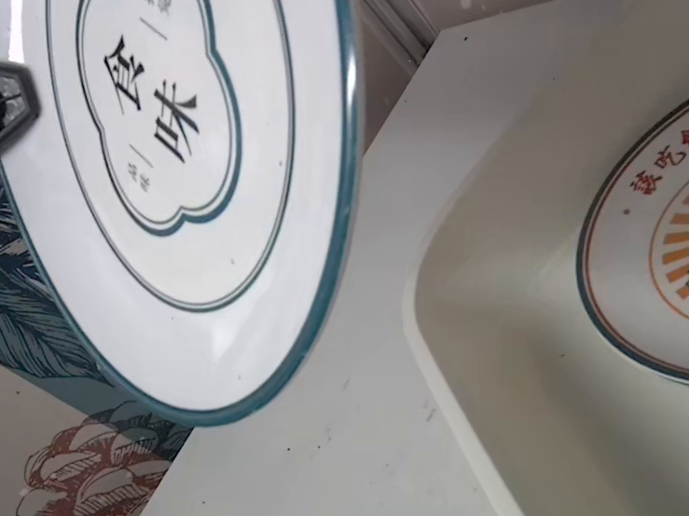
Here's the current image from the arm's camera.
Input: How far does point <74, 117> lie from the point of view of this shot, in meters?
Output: 0.204 meters
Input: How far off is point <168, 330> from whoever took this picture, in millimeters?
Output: 188 millimeters
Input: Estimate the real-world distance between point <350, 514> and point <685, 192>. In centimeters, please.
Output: 26.9 centimeters
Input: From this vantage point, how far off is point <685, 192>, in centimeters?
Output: 36.0 centimeters
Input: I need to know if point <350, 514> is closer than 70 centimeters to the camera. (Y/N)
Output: Y
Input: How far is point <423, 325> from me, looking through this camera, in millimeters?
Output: 341 millimeters
